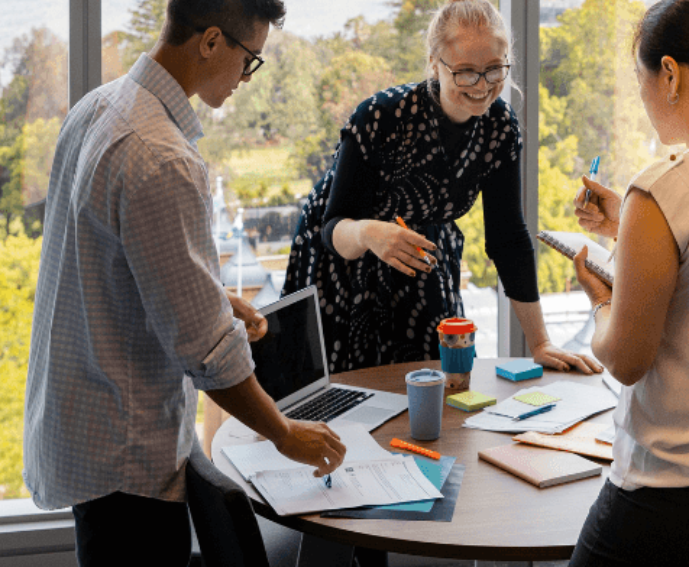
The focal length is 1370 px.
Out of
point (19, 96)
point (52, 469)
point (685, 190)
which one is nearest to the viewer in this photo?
point (685, 190)

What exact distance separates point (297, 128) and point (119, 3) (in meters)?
0.62

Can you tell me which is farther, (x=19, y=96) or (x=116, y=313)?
(x=19, y=96)

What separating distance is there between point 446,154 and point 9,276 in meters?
1.45

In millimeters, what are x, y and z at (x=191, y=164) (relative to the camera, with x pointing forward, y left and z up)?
(2169, 242, 189)

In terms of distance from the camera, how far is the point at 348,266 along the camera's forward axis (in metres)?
3.22

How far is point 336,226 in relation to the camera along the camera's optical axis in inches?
121

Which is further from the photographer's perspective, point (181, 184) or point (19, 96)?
point (19, 96)

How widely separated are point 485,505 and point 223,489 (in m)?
0.52

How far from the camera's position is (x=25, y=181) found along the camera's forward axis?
12.8ft

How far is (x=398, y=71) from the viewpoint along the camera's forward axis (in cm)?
402

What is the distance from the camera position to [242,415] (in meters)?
2.32

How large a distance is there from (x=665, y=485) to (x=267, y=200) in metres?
2.13

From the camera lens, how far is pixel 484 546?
2230 millimetres

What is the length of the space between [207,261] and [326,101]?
1.86m

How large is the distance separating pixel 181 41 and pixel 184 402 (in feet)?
2.03

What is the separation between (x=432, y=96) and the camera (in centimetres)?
308

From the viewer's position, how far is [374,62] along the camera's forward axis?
4000 millimetres

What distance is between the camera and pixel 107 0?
3.83m

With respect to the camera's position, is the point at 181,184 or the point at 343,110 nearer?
the point at 181,184

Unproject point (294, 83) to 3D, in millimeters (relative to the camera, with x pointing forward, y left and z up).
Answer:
(3960, 145, 582)

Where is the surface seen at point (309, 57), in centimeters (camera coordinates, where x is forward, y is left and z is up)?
(396, 10, 66)

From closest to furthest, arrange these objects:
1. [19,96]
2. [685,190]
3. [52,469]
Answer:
[685,190] → [52,469] → [19,96]
